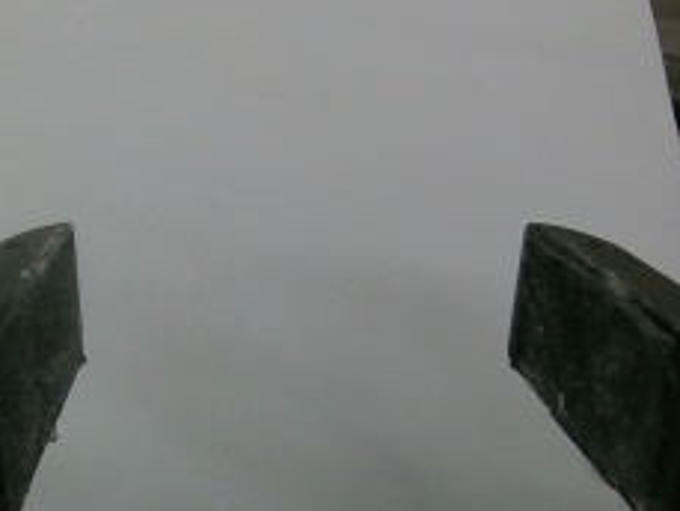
Query: the depth at the spot at (x=535, y=191) (meters)? Round it. Just the number.
Result: 0.18
Query: what is distance of the spot at (x=164, y=227) to the camera
Use meters. Round it. Just the number.
Result: 0.16
Query: How much farther from the viewer is the spot at (x=277, y=111) than the spot at (x=313, y=438) (meters)? Round it. Just the number.
Result: 0.07
Query: How far is the spot at (x=69, y=485) from where the picture was taken (meters)? Round it. Just the number.
Result: 0.12
Query: Is it the case that the spot at (x=663, y=167) lies farther from the camera than the spot at (x=236, y=10)?
Result: No
